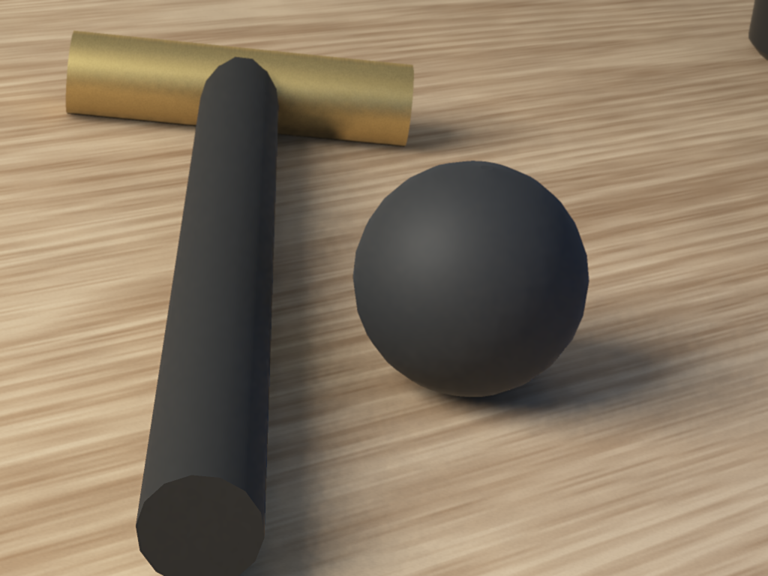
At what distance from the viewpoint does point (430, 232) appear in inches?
18.29

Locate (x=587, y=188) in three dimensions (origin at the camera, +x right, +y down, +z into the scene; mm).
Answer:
(65, -32, 648)

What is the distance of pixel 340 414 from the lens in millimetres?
477

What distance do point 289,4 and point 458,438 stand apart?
0.38 metres

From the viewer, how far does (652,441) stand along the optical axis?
19.03 inches

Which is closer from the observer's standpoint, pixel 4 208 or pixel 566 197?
pixel 4 208

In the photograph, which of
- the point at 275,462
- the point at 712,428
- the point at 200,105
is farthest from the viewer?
the point at 200,105

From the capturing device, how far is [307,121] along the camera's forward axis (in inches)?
25.62

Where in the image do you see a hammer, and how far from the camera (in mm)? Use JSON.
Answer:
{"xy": [223, 262], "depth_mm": 488}

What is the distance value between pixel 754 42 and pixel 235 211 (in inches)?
14.44

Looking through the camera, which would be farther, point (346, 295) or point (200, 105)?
point (200, 105)

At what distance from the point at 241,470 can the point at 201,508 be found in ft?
0.04

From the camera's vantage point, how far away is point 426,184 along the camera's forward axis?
0.47 m

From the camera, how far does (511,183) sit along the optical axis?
0.47m

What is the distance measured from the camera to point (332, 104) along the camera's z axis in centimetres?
64.8

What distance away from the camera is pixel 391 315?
470 mm

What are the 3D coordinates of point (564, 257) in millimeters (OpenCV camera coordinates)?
(42, -7, 471)

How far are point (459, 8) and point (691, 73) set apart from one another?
107mm
